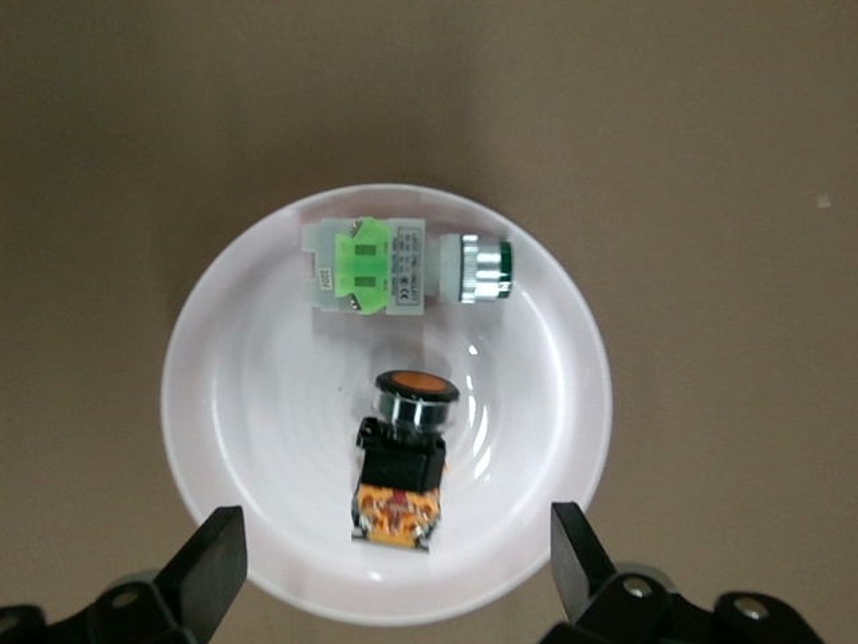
To get the tool pointing straight at the pink plate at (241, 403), which way do I go and by how much?
Answer:
2.9 inches left, 0.7 inches up
Up or down from the gripper's aim in the wrist cam: how far to the green switch at (402, 269)?
Answer:
3.0 inches up
How far forward is the pink plate, measured from the fingertips along where the gripper points?
Answer:
2.7 inches
Estimate the gripper-frame move that brings the fingertips to the orange switch at (406, 456).
Answer:
0.0 inches right, 0.0 inches up, 1.8 inches forward
